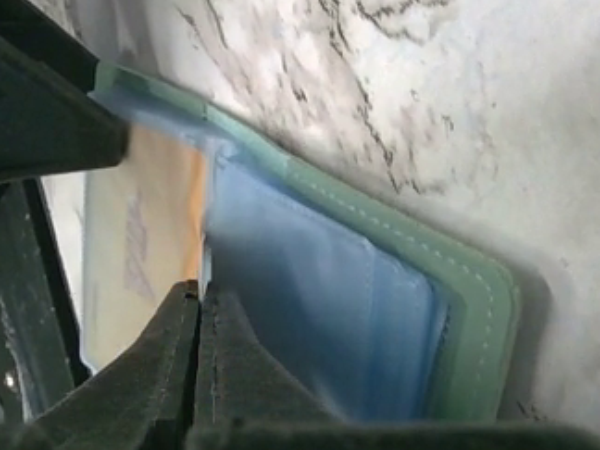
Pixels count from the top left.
sensor-to-point (313, 191) distance (centimetres) ... 15
camera depth of point (384, 125) (centimetres) ... 14
camera-to-point (158, 149) distance (centimetres) ... 19
dist point (313, 191) to point (23, 136) (centimetres) ... 8
measured depth of point (225, 25) (centimetres) ... 18
depth at point (417, 328) (centimetres) ... 13
point (23, 136) depth (from camera) (centimetres) ... 18
point (397, 43) depth from viewpoint (centimetres) ... 13
